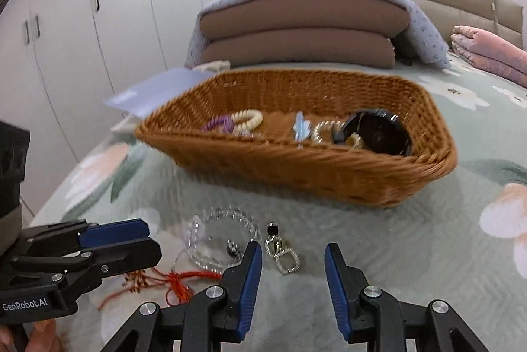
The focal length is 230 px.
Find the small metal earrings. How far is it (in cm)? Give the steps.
Location: (281, 251)
Edges: (269, 256), (288, 243)
Size in pixels = √((288 − 269)² + (256 − 243)²) = 23 px
True size ≈ 1.6 cm
Depth = focal length × true size ÷ size in pixels = 230 × 1.6 ÷ 23 = 16.0 cm
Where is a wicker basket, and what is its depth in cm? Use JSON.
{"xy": [294, 173], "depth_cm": 16.2}
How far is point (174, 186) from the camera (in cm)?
21.8
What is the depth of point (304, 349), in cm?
10.3
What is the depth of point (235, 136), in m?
0.146
